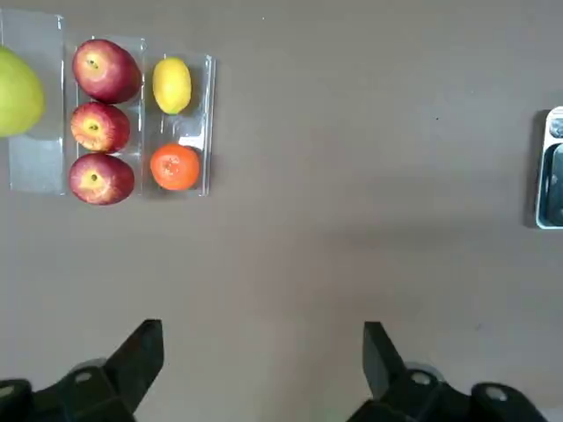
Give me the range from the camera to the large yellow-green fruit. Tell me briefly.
The camera is separated from the large yellow-green fruit by 389 millimetres.
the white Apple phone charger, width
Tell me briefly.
I don't see any white Apple phone charger in this image.
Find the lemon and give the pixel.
(171, 85)
